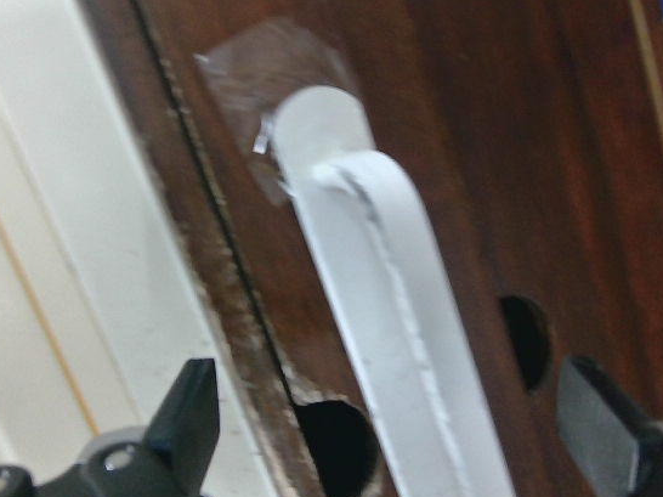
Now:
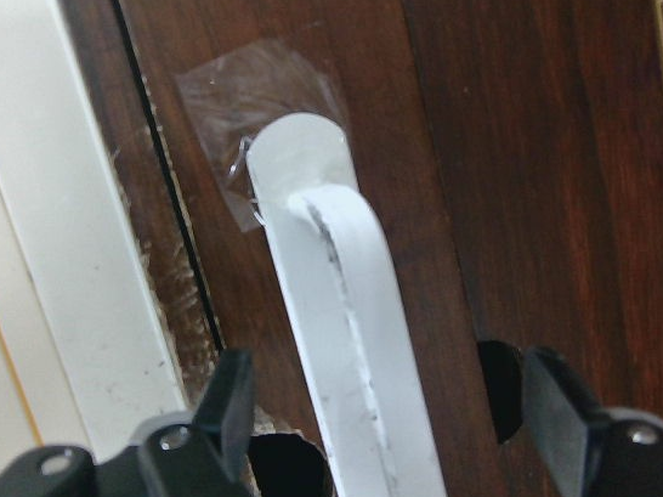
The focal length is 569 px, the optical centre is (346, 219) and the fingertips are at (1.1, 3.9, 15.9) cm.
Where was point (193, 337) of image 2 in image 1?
[235, 313]
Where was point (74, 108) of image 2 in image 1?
[96, 95]
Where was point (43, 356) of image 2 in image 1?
[91, 345]
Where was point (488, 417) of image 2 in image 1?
[516, 368]
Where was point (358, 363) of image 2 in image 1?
[404, 315]
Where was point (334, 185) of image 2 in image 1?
[357, 152]
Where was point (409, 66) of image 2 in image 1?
[410, 36]
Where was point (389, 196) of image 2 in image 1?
[404, 162]
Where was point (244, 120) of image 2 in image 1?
[265, 96]
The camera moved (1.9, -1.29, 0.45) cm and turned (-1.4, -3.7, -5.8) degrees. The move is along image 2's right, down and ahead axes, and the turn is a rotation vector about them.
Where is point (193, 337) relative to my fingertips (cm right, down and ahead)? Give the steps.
In image 1: (235, 313)
Lens distortion: small
Corrected for the turn = (235, 313) rotated by (1.4, 3.7, 5.8) degrees = (265, 288)
Disparity in x = 265 − 193 = 72 px
Pixels from centre = 265 − 346 = -81 px
Depth = (focal length × move right − pixels from centre × move ahead) ÷ disparity = (569 × 1.9 − (-81) × 0.45) ÷ 72 = (1081.1 − (-36.45)) ÷ 72 = 1117.55 ÷ 72 = 15.5 cm
Right of the camera = (x − centre x) × depth ÷ focal length = (193 − 346) × 15.5 ÷ 569 = -4.2 cm
Down from the camera = (y − centre y) × depth ÷ focal length = (337 − 219) × 15.5 ÷ 569 = 3.2 cm
From the fingertips = (right, down, depth) − fingertips = (-4.2, 3.2, 15.5) − (1.1, 3.9, 15.9) = (-5.3, -0.7, -0.4) cm
Between the fingers? no
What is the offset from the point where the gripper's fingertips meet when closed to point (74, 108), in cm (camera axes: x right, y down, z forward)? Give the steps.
In image 1: (96, 95)
Lens distortion: small
Corrected for the turn = (96, 95) rotated by (1.4, 3.7, 5.8) degrees = (151, 61)
Disparity in x = 151 − 74 = 77 px
Pixels from centre = 151 − 346 = -195 px
Depth = (focal length × move right − pixels from centre × move ahead) ÷ disparity = (569 × 1.9 − (-195) × 0.45) ÷ 77 = (1081.1 − (-87.75)) ÷ 77 = 1168.85 ÷ 77 = 15.2 cm
Right of the camera = (x − centre x) × depth ÷ focal length = (74 − 346) × 15.2 ÷ 569 = -7.3 cm
Down from the camera = (y − centre y) × depth ÷ focal length = (108 − 219) × 15.2 ÷ 569 = -3.0 cm
From the fingertips = (right, down, depth) − fingertips = (-7.3, -3.0, 15.2) − (1.1, 3.9, 15.9) = (-8.4, -6.9, -0.7) cm
Between the fingers? no
